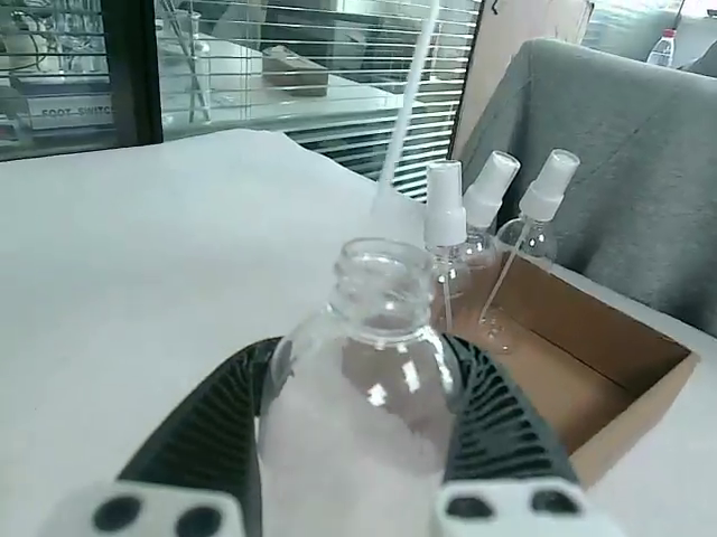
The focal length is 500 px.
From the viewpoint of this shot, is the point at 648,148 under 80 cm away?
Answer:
yes
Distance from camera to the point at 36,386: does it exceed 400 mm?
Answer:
no
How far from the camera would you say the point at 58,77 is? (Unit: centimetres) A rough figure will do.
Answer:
62 cm
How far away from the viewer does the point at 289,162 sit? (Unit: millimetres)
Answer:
691 mm
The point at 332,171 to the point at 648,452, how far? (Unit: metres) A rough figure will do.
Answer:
0.50 m
